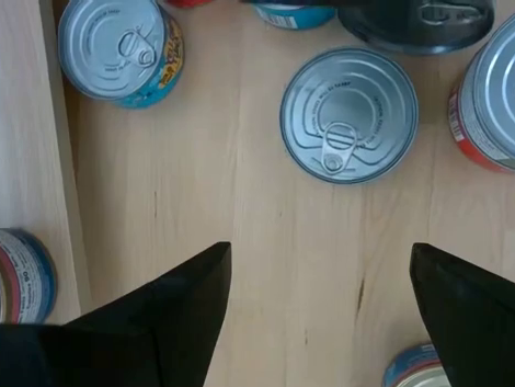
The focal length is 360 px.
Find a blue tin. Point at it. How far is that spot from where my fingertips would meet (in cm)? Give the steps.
Where the fingertips would meet: pixel (317, 262), depth ≈ 11.0 cm
Blue tin: pixel (287, 16), depth ≈ 23.9 cm
Forward = object depth − fingertip depth = 23.9 − 11.0 = 12.9 cm
Right of the fingertips ≈ -0.8 cm
Down from the fingertips ≈ -14.3 cm
Total distance = √(forward² + right² + down²) = √(12.9² + (-0.8)² + (-14.3)²) = 19.3 cm
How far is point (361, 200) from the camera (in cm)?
25.2
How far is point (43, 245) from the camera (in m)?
0.25
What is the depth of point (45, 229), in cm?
25.4
